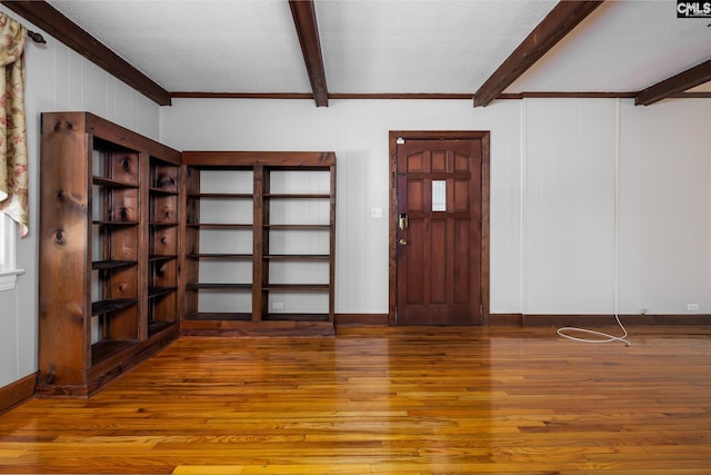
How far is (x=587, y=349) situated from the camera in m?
3.53

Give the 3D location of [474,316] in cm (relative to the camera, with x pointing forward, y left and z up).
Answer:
(445, -138, -91)

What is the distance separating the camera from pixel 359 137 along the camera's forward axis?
14.5 feet

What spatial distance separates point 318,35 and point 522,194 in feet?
9.32

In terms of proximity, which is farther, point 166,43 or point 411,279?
point 411,279

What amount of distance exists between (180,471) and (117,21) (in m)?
3.02

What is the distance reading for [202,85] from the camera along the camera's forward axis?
412 cm

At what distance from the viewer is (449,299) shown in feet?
14.6

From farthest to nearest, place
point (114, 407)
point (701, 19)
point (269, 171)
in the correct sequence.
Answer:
point (269, 171) → point (701, 19) → point (114, 407)

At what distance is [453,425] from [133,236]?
2927 mm

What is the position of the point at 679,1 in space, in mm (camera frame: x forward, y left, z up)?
(2623, -2198, 1598)

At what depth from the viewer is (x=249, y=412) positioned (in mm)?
2291

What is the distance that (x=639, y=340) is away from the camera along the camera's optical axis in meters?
3.81

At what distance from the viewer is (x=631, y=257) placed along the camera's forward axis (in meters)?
4.41

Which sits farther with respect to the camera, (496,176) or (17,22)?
(496,176)

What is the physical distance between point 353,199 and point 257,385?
237 centimetres

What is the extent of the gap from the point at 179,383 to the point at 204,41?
2.66m

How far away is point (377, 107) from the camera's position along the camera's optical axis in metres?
4.43

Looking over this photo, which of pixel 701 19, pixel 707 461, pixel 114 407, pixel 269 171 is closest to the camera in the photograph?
pixel 707 461

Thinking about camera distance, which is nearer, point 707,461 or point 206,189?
point 707,461

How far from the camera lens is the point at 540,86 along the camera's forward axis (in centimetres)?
417

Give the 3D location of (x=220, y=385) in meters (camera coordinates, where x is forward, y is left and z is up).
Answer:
(2.71, 0.94, -1.03)

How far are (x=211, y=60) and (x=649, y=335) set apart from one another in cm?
510
